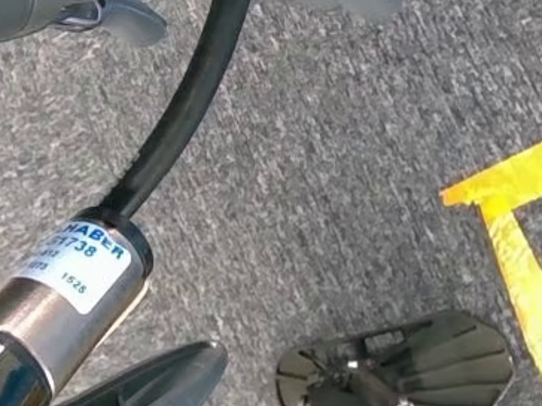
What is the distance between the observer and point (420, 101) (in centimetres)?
68.6

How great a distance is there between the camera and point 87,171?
821mm

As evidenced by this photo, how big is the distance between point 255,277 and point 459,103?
29.9 cm

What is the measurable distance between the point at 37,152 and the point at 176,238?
233mm

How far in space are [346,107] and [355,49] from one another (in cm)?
6.5

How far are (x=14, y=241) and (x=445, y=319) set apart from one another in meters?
0.564

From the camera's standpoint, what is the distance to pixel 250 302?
2.496 feet

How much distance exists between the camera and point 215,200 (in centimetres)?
76.9

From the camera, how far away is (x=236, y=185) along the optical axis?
2.492ft

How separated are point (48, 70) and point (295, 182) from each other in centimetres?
37.1

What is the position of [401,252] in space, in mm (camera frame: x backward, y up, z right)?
(-701, -51, 138)

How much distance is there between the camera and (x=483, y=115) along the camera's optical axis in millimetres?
667

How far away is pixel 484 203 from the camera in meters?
0.673

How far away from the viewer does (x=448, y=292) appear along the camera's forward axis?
2.258ft

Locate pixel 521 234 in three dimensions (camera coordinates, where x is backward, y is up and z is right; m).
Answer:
(-0.663, -0.030, 0.250)

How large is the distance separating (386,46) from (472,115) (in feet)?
0.383

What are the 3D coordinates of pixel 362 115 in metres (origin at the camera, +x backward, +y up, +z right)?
(-0.706, 0.097, 0.099)

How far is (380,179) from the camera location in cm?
70.5
